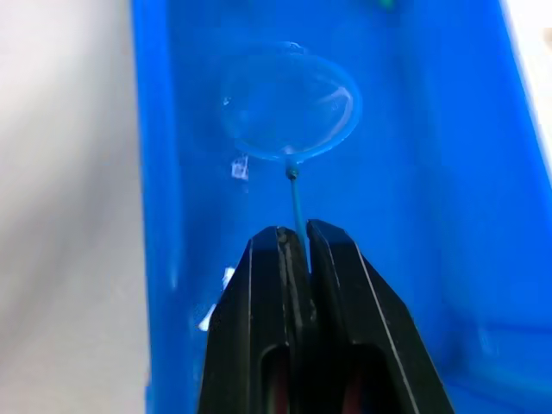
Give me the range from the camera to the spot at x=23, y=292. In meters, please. Its depth is about 0.132 meters.
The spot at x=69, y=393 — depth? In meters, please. About 0.129 meters.
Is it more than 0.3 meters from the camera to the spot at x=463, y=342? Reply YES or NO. NO
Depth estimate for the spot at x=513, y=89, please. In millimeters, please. Roughly 146 millimeters.
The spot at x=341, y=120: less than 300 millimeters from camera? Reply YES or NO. YES
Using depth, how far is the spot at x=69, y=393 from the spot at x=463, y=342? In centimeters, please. About 17.7 centimeters.
